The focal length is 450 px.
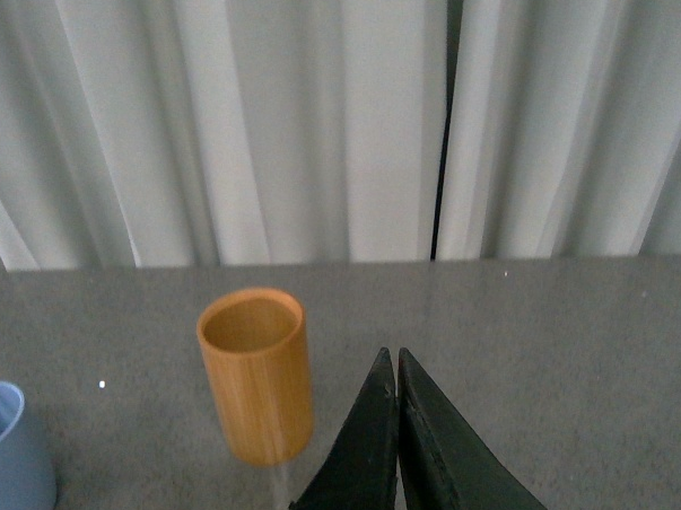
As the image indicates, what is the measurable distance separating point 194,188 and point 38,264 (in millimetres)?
256

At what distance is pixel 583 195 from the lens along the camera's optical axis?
2.147ft

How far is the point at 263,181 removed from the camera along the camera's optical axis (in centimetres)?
58.0

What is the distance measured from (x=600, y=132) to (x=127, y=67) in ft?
1.98

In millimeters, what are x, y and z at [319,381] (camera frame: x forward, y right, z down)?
(455, -22, 129)

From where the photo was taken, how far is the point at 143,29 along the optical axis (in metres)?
0.51

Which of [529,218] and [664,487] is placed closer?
[664,487]

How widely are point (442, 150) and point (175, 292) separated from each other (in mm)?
401

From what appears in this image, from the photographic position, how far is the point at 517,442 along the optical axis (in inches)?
15.32

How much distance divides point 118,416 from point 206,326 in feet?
0.56

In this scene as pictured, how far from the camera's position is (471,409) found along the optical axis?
0.42 metres

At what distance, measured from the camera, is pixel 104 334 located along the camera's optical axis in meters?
0.53

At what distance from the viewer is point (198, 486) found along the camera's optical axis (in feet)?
1.18

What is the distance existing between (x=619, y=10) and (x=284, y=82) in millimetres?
384

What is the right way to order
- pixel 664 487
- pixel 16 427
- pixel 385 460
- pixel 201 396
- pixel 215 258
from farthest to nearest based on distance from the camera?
pixel 215 258 > pixel 201 396 > pixel 664 487 > pixel 16 427 > pixel 385 460

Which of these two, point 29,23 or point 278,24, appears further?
point 29,23

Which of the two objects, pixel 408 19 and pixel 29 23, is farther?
pixel 29 23

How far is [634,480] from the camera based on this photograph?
357 millimetres

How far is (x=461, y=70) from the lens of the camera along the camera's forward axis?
52.1 cm

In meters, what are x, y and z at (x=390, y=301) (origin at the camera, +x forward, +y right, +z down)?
(0.571, 0.063, 0.060)

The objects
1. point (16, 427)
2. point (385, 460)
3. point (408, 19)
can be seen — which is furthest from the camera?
point (408, 19)

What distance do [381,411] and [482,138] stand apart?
53.5 centimetres

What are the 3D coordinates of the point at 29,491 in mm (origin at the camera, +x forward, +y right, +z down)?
(310, -216, 164)
